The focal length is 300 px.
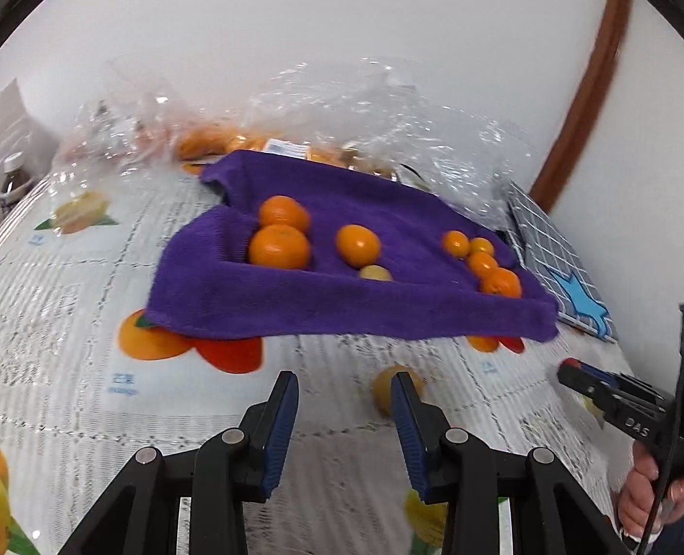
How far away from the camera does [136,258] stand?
0.175 meters

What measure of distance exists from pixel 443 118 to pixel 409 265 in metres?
0.261

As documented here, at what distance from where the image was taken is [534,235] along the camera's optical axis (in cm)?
44.6

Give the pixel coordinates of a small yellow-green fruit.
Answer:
[375,273]

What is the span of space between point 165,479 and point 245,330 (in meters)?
0.107

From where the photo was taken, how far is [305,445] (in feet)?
0.403

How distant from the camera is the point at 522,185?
2.152 ft

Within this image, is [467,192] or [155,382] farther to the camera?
[467,192]

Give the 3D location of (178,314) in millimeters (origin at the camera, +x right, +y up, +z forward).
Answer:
(-86, -18, 139)

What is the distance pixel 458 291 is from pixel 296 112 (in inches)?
13.41

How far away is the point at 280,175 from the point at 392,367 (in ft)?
0.762

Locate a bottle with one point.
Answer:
[13,181]

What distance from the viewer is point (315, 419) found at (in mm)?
136

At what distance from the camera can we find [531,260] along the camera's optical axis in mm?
390

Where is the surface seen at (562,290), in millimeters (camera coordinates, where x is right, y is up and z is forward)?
(340, -11, 368)

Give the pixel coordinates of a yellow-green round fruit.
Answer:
(385, 388)

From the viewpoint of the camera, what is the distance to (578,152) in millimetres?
539

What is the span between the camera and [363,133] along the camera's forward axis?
421mm

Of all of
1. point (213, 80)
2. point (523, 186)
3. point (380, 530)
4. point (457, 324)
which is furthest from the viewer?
point (523, 186)

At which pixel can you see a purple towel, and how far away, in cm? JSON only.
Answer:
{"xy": [350, 302], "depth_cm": 17.7}

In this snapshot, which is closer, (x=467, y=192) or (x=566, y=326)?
(x=566, y=326)
